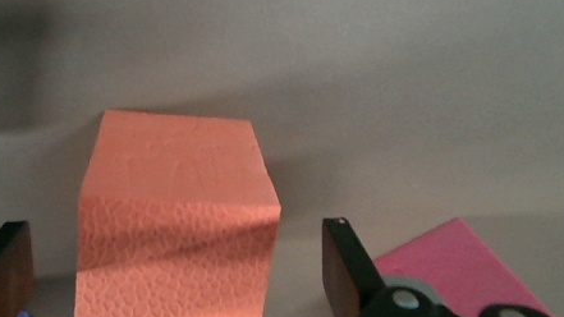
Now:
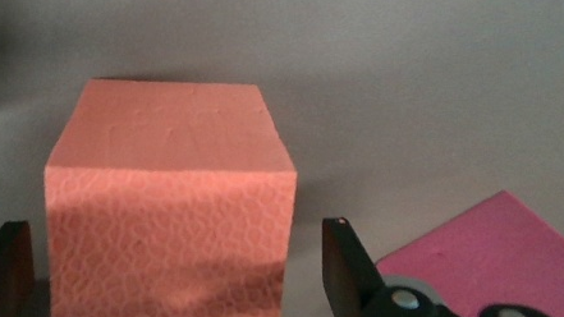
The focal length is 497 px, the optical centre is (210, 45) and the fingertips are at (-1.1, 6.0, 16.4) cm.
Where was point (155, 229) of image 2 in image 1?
[164, 248]
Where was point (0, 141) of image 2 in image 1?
[26, 157]
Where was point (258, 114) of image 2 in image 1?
[251, 150]
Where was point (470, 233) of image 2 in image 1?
[424, 253]
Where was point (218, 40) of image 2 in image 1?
[217, 76]
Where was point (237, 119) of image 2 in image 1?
[233, 155]
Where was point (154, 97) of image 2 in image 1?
[162, 130]
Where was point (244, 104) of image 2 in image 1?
[239, 140]
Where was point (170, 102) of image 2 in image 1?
[177, 136]
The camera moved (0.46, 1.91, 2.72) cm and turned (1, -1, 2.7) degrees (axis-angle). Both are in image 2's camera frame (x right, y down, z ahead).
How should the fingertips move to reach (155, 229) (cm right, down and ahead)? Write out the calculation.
Same point in image 1: (164, 248)
Lens distortion: small
Without the rotation = (164, 248) rotated by (-1, 1, -2.7) degrees = (182, 260)
Parallax in y = 260 − 229 = 31 px
Pixels from centre = 260 − 45 = 215 px
Depth = (focal length × move down − pixels from centre × move ahead) / parallax = (497 × 1.91 − 215 × 2.72) / 31 = (949.27 − 584.8) / 31 = 364.47 / 31 = 11.8 cm
Right of the camera = (x − centre x) × depth / focal length = (155 − 210) × 11.8 / 497 = -1.3 cm
Down from the camera = (y − centre y) × depth / focal length = (229 − 45) × 11.8 / 497 = 4.4 cm
From the fingertips = (right, down, depth) − fingertips = (-1.3, 4.4, 11.8) − (-1.1, 6.0, 16.4) = (-0.2, -1.6, -4.6) cm
Between the fingers? no
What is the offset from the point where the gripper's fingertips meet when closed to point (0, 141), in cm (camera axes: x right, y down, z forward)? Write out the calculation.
Same point in image 1: (26, 157)
Lens distortion: small
Without the rotation = (26, 157) rotated by (-1, 1, -2.7) degrees = (41, 174)
Parallax in x = 41 − 0 = 41 px
Pixels from centre = 41 − 210 = -169 px
Depth = (focal length × move right − pixels from centre × move ahead) / parallax = (497 × 0.46 − (-169) × 2.72) / 41 = (228.62 − (-459.68)) / 41 = 688.3 / 41 = 16.8 cm
Right of the camera = (x − centre x) × depth / focal length = (0 − 210) × 16.8 / 497 = -7.1 cm
Down from the camera = (y − centre y) × depth / focal length = (141 − 45) × 16.8 / 497 = 3.2 cm
From the fingertips = (right, down, depth) − fingertips = (-7.1, 3.2, 16.8) − (-1.1, 6.0, 16.4) = (-6.0, -2.8, 0.4) cm
Between the fingers? no
